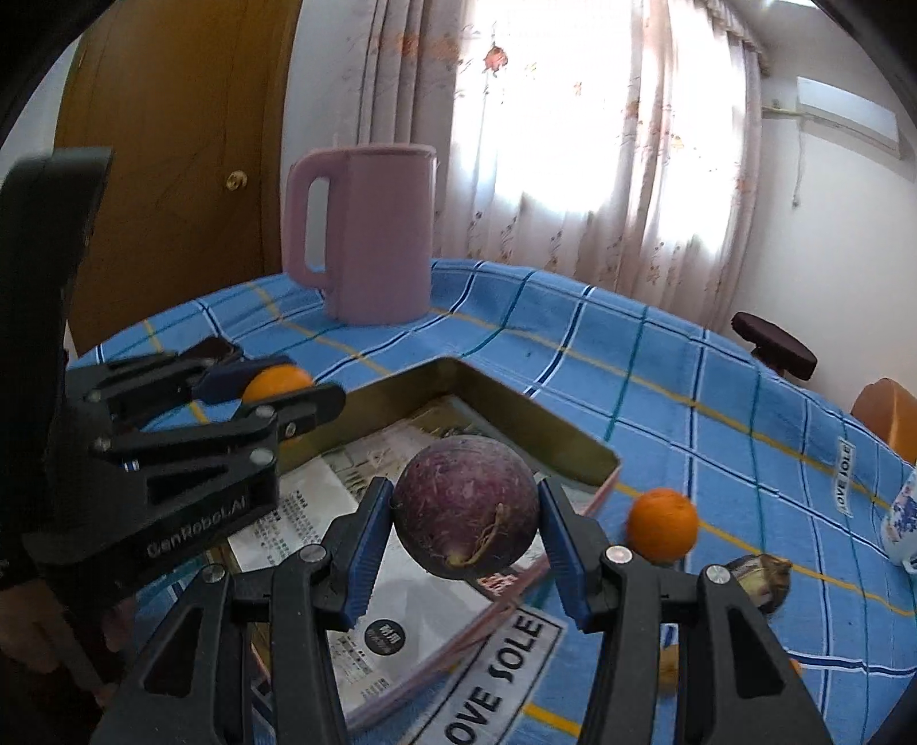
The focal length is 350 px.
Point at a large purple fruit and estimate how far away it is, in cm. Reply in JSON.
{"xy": [466, 497], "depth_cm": 9.4}
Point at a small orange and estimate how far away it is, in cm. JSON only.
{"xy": [663, 521], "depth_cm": 16.4}
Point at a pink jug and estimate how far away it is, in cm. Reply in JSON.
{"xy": [373, 278], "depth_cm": 37.8}
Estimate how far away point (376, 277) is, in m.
0.378
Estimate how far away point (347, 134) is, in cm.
69.0
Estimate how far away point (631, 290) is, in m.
1.416
